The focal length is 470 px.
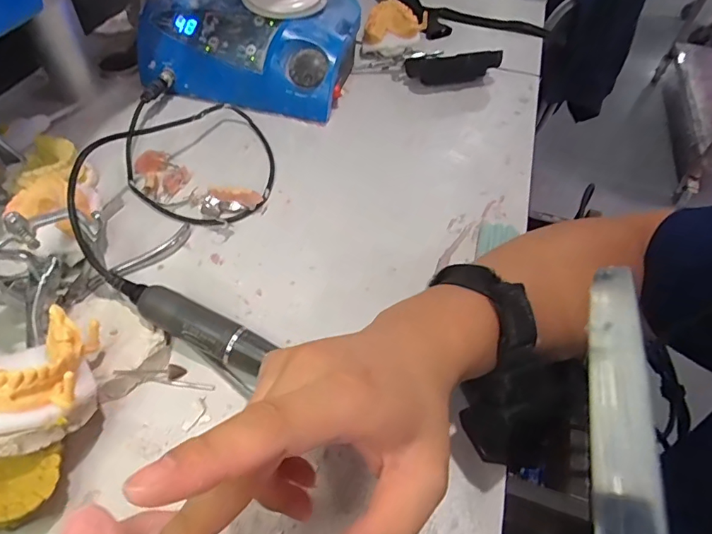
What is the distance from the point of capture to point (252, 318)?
346mm

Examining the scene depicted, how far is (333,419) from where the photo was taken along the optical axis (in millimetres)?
166

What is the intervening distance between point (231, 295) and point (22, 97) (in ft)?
1.311

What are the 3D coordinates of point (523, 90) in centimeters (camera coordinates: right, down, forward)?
(21.1, -22.3, 59.8)

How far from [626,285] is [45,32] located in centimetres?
57.3

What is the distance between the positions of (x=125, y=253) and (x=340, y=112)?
28.7 cm

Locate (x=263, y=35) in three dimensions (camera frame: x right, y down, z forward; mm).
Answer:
(-101, -252, 505)

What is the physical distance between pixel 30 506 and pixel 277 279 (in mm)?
206

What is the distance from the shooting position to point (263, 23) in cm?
50.4

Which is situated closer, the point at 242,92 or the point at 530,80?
the point at 242,92

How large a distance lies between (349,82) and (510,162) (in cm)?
22.4

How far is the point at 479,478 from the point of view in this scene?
28.5cm

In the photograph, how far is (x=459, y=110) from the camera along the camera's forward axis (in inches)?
21.55

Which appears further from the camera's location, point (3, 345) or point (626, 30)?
point (626, 30)

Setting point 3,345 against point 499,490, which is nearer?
point 499,490

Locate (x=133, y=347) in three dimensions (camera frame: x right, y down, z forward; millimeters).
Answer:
(-151, 55, 311)

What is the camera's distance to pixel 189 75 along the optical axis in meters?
0.515

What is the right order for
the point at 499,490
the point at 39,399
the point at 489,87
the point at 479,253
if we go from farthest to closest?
the point at 489,87
the point at 479,253
the point at 499,490
the point at 39,399

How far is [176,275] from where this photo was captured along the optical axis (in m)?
0.364

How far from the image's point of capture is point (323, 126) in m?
0.517

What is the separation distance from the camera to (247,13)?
0.503 metres

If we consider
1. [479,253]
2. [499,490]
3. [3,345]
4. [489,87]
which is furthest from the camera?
[489,87]

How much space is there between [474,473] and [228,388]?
0.540ft
